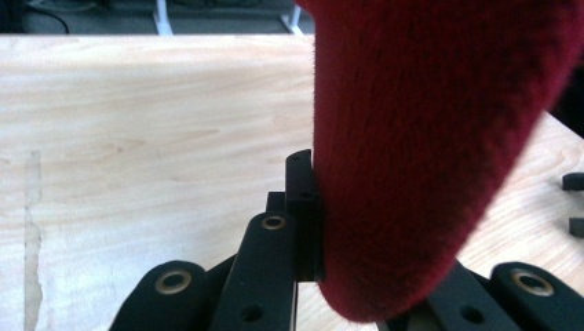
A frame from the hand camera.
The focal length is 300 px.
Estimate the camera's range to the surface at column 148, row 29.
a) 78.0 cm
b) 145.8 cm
b)
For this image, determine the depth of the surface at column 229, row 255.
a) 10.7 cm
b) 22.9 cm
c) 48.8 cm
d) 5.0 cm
b)
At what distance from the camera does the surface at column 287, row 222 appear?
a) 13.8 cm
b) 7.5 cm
b)
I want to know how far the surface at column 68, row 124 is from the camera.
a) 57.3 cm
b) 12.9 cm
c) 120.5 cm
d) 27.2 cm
d)
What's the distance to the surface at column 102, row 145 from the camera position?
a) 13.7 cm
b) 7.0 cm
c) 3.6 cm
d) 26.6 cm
d)
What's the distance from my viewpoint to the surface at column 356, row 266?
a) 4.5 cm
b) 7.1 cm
b)
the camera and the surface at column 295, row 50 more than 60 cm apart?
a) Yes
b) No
b)
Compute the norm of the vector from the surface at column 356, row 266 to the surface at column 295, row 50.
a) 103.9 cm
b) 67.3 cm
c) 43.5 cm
c)
